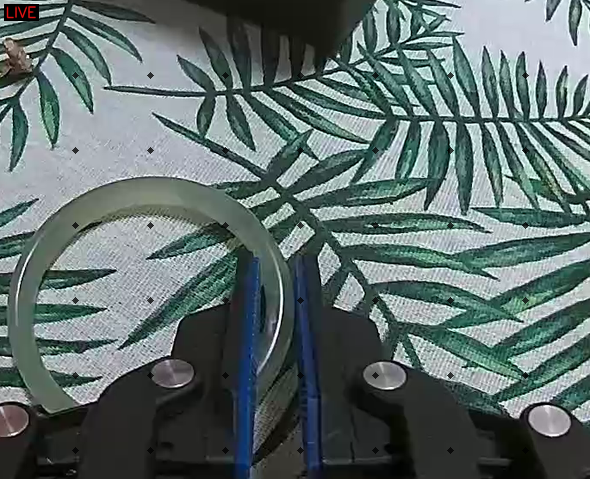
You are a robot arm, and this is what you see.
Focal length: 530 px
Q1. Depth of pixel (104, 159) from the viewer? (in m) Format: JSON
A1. {"estimate_m": 0.149}

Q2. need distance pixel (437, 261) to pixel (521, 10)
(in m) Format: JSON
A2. {"estimate_m": 0.131}

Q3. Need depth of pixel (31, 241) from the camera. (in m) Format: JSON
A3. {"estimate_m": 0.134}

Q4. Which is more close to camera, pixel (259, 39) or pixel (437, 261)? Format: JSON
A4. {"estimate": "pixel (437, 261)"}

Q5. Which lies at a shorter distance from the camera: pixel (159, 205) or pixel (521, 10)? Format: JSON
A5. {"estimate": "pixel (159, 205)"}

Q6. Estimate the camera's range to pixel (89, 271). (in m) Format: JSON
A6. {"estimate_m": 0.132}

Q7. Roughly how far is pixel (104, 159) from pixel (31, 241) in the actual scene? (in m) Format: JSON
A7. {"estimate_m": 0.034}

